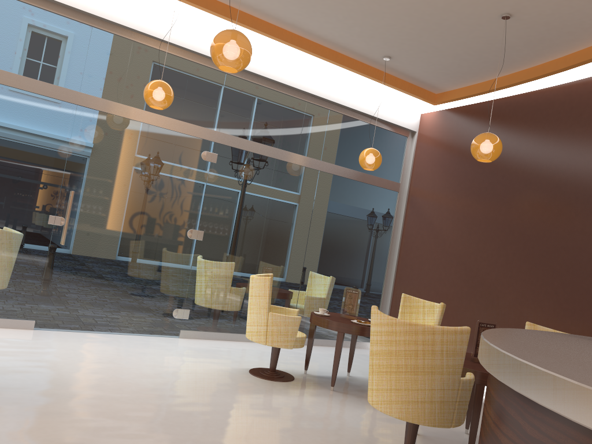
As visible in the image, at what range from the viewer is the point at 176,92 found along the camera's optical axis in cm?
623

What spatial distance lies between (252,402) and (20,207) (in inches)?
128

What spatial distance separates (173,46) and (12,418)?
4506mm

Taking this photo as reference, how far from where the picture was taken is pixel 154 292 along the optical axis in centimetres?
620

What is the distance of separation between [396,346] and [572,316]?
313 cm

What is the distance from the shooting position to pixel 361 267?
7.82 meters

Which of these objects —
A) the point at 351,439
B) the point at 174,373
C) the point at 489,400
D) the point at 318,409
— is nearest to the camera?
the point at 489,400

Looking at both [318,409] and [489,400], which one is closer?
[489,400]

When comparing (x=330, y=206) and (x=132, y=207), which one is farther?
(x=330, y=206)

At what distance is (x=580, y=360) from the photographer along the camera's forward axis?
1801 mm

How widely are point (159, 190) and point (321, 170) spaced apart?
7.74 feet

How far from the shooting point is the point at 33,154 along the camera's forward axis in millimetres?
5466

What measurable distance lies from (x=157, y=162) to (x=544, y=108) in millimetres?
4756

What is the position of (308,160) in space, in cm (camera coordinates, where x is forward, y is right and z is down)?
(724, 18, -87)

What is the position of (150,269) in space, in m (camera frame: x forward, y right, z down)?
(6.16, -1.75, 0.57)

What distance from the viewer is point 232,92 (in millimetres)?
6615

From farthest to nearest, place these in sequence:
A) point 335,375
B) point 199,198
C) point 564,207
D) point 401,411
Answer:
point 199,198 → point 564,207 → point 335,375 → point 401,411

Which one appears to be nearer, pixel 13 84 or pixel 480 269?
pixel 13 84

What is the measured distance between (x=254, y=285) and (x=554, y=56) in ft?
14.1

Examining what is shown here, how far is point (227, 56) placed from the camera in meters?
3.52

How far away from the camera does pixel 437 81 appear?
286 inches

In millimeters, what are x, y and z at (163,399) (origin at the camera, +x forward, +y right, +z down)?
(4002, -1036, 1383)

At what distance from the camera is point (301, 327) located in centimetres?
730
